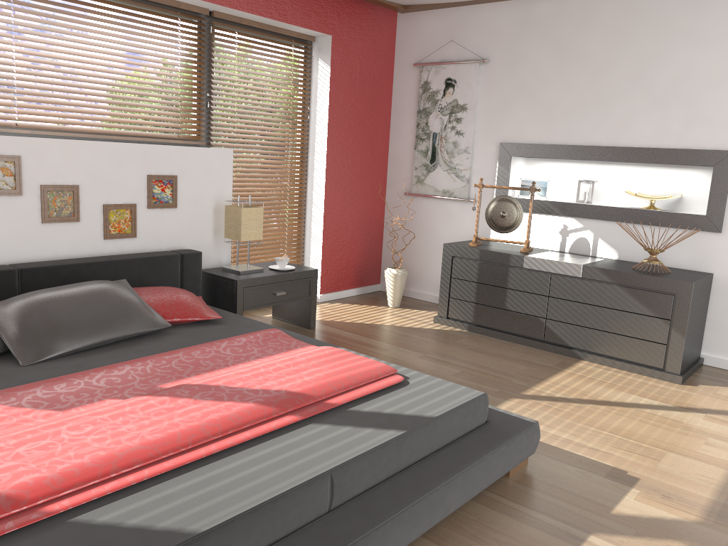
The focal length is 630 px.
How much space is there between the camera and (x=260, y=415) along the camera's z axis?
2.06 metres

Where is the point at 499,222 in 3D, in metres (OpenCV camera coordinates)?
(0.98, -0.36, 4.58)

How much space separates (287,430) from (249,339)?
89cm

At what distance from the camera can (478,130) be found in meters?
5.00

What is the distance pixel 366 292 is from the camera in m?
5.65

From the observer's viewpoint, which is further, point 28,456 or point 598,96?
point 598,96

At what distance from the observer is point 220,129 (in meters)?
4.42

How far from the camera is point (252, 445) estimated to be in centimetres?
194

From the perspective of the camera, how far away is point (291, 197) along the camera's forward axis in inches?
199

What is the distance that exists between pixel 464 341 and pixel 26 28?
3.22 m

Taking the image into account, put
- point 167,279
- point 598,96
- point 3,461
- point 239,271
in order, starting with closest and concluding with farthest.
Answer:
point 3,461 → point 167,279 → point 239,271 → point 598,96

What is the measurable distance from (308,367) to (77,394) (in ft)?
2.76

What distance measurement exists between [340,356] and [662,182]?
9.68ft

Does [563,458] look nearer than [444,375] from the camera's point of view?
Yes

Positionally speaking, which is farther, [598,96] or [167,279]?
[598,96]

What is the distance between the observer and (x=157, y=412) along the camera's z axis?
6.60ft

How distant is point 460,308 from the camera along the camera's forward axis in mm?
4623

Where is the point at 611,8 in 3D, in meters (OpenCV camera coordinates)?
(1.67, -1.79, 4.27)

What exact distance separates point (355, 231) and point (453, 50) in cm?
168

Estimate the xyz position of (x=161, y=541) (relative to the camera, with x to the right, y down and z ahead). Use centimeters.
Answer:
(-46, 61, 144)

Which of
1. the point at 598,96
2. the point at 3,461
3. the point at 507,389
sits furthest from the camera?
the point at 598,96

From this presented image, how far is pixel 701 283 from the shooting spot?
3.75m

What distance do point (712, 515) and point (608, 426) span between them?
0.76 meters
